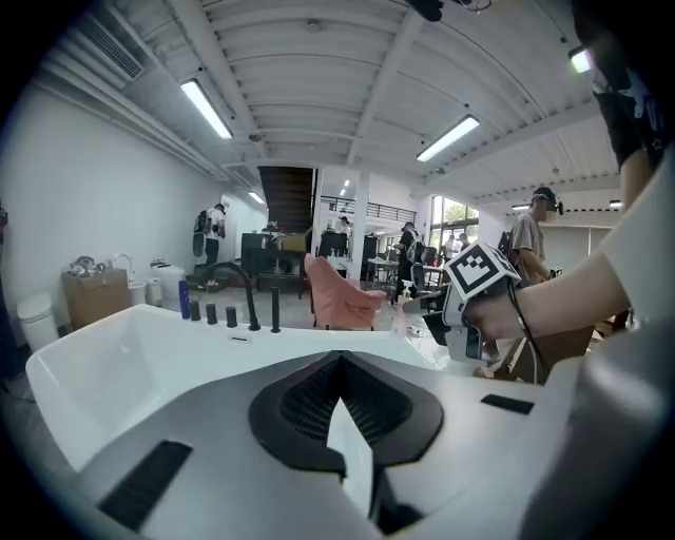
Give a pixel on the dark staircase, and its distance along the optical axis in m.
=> (288, 194), 3.84 metres
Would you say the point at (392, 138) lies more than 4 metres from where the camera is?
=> No.
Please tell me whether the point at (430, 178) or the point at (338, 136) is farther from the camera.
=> point at (430, 178)
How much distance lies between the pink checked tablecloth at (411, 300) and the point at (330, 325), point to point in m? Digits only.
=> No pink checked tablecloth visible.
